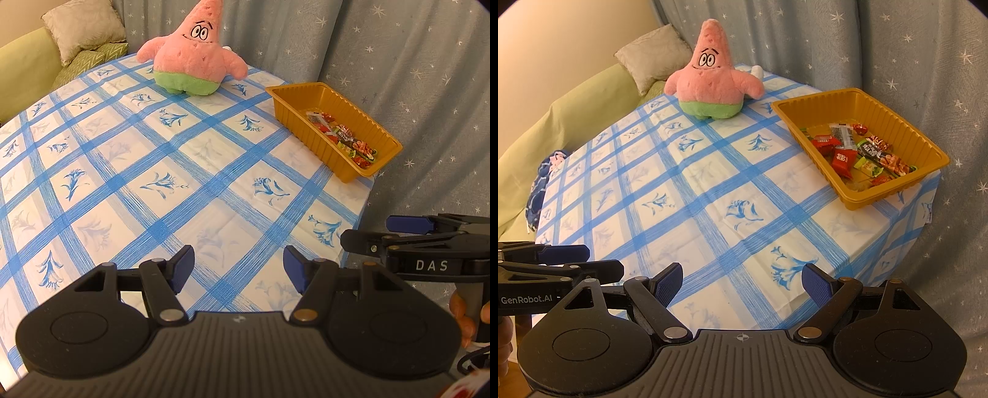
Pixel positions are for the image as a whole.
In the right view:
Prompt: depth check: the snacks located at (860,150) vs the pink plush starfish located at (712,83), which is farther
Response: Farther: the pink plush starfish

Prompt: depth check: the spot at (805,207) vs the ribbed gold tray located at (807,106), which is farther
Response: Farther: the ribbed gold tray located at (807,106)

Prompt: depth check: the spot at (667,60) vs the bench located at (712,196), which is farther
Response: Farther: the spot at (667,60)

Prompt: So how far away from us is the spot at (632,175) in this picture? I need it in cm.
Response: That's 46.9 cm.

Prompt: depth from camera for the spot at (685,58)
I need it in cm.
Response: About 117.0 cm.

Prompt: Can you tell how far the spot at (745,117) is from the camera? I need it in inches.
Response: 19.9 in from the camera.

